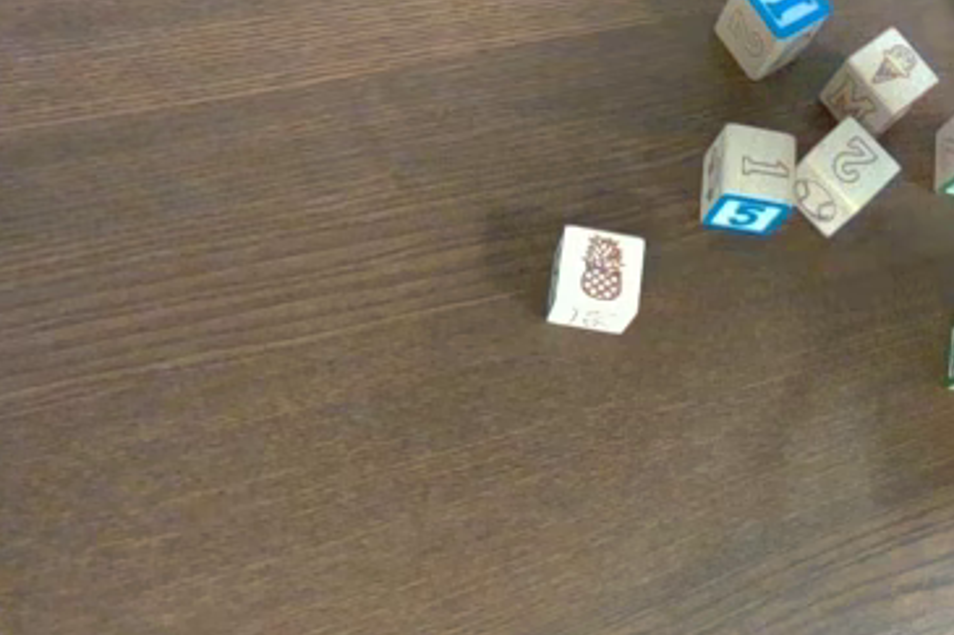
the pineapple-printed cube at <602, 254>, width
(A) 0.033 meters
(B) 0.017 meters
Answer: (A) 0.033 meters
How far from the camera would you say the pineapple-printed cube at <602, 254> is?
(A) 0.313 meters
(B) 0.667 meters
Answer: (A) 0.313 meters
